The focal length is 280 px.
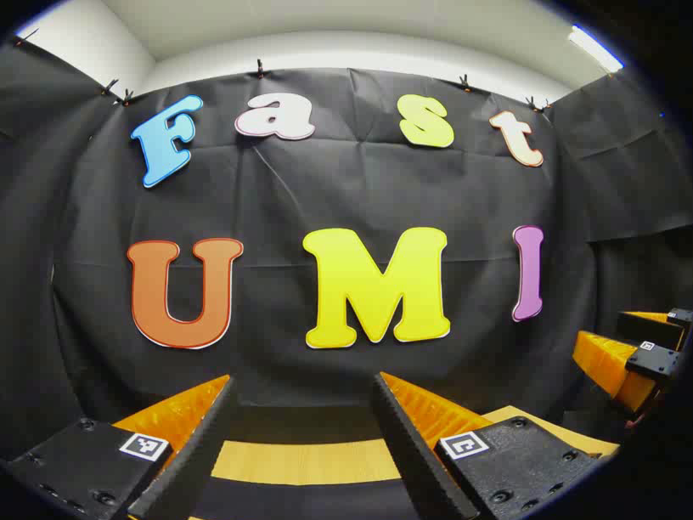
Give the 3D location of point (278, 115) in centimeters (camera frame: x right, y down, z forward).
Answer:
(-17.0, -45.1, 63.1)

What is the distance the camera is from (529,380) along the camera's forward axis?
55.3 cm

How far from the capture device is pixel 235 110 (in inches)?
24.33

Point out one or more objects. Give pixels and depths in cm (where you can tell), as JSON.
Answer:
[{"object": "dark band", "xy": [295, 506]}, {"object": "wooden table", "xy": [303, 461], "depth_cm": 45.4}]

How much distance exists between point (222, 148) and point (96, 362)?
0.770 meters

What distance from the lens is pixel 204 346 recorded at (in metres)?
0.537

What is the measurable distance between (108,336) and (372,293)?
0.707m

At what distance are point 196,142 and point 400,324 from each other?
747 millimetres

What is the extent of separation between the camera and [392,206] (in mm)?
642

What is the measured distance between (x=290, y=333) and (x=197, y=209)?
15.83 inches

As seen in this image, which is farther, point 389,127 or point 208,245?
point 389,127

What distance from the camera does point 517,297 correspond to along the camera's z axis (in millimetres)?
617

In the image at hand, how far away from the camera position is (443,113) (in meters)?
0.731

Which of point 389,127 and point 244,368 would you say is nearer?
point 244,368

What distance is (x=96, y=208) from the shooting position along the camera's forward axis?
51.4cm

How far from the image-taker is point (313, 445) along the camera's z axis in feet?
1.764

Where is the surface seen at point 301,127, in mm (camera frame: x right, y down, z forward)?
(-109, -403, 637)
